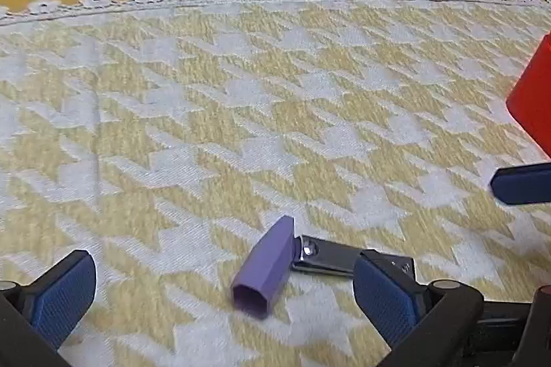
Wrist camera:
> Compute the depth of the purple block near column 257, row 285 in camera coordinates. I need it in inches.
6.9 inches
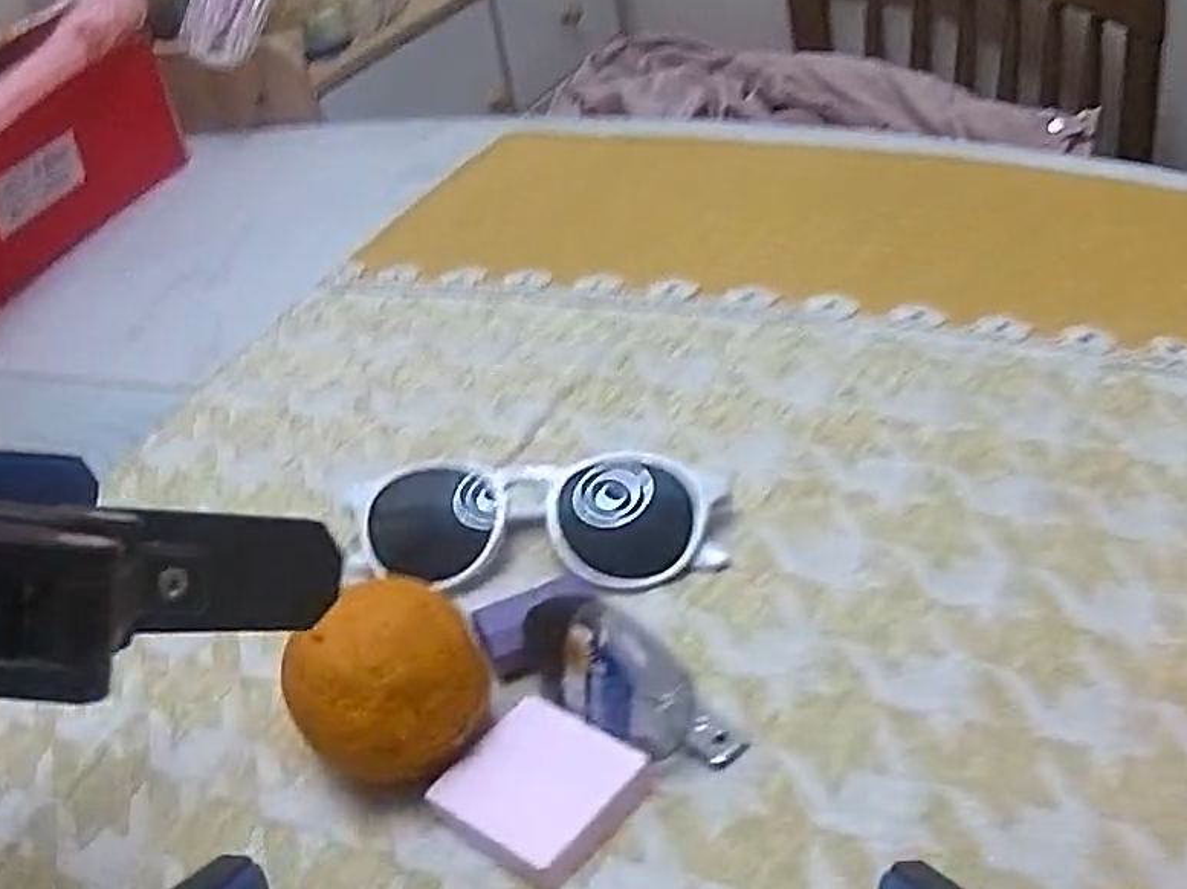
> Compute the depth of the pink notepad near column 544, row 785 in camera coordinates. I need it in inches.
11.1 inches
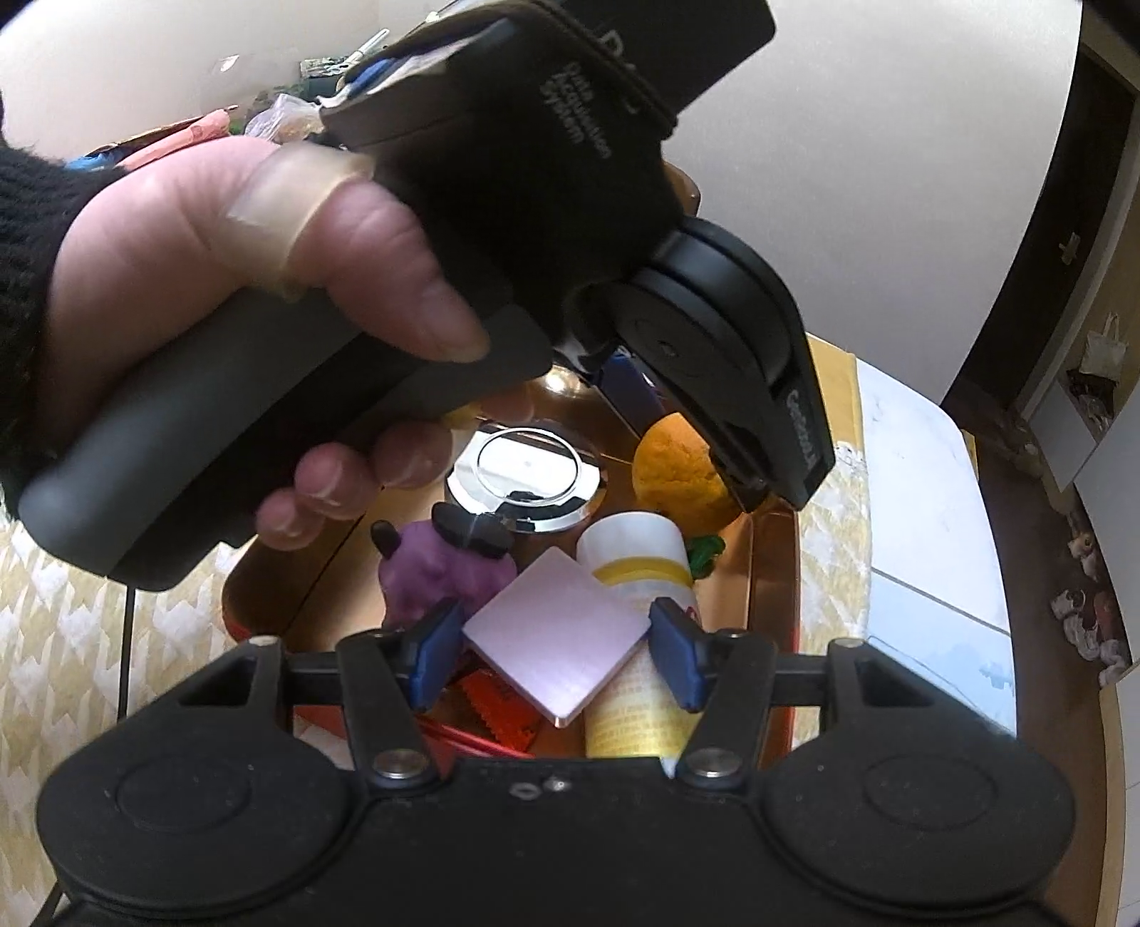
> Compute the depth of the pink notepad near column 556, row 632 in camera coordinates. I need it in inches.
5.5 inches
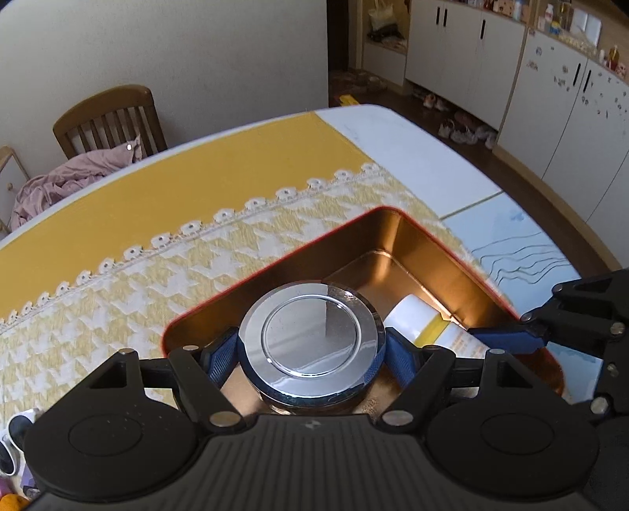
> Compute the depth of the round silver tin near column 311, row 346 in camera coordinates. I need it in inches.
5.4 inches
